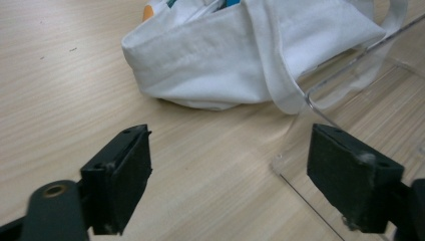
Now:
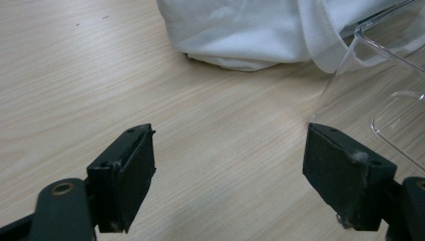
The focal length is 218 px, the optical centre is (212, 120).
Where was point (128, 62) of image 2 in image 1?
[96, 101]
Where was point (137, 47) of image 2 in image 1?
[106, 84]
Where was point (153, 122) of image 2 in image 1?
hidden
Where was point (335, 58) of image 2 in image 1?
[294, 103]
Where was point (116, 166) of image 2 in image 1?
on the gripper
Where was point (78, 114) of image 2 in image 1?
[40, 163]
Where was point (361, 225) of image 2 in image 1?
on the gripper
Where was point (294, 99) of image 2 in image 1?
[259, 139]
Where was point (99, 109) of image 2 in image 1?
[64, 156]
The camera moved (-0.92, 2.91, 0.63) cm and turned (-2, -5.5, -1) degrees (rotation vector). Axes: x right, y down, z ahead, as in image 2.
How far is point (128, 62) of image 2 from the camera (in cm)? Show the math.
Same point in image 1: (96, 101)
Lens distortion: small
Without the rotation = (96, 101) rotated by (2, 5.5, 1) degrees = (122, 93)
Parallax in y = 93 − 62 = 31 px
Pixels from centre = 93 − 120 = -27 px
Depth = (focal length × move down − pixels from centre × move ahead) ÷ parallax = (218 × 2.91 − (-27) × 0.63) ÷ 31 = (634.38 − (-17.01)) ÷ 31 = 651.39 ÷ 31 = 21.0 cm
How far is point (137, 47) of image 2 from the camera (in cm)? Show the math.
Same point in image 1: (106, 84)
Lens distortion: small
Without the rotation = (106, 84) rotated by (2, 5.5, 1) degrees = (131, 76)
Parallax in y = 76 − 47 = 29 px
Pixels from centre = 76 − 120 = -44 px
Depth = (focal length × move down − pixels from centre × move ahead) ÷ parallax = (218 × 2.91 − (-44) × 0.63) ÷ 29 = (634.38 − (-27.72)) ÷ 29 = 662.1 ÷ 29 = 22.8 cm
